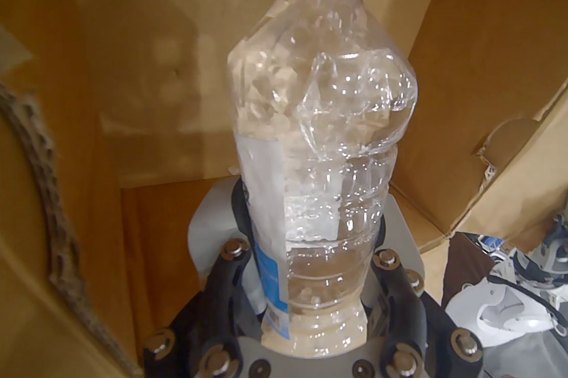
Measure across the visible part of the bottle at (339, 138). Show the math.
Physical size ≈ 5.5 cm
Endpoints: (237, 149), (404, 132)
Size in the image = √((404 - 237)² + (149 - 132)²) = 168 px
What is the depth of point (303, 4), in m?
0.065
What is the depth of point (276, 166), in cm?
7.5
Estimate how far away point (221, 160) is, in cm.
24.2
